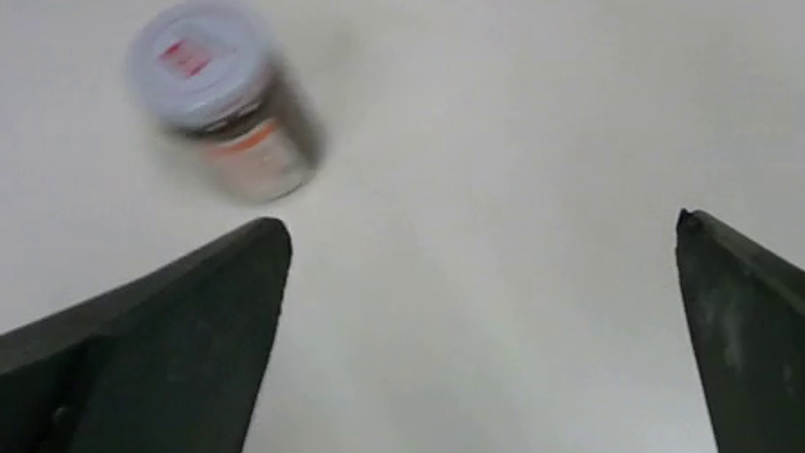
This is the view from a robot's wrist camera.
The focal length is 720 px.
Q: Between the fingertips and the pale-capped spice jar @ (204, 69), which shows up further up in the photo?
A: the pale-capped spice jar @ (204, 69)
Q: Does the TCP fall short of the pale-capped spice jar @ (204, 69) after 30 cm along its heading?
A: no
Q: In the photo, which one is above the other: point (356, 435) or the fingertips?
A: the fingertips
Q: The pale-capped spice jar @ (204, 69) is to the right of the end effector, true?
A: no
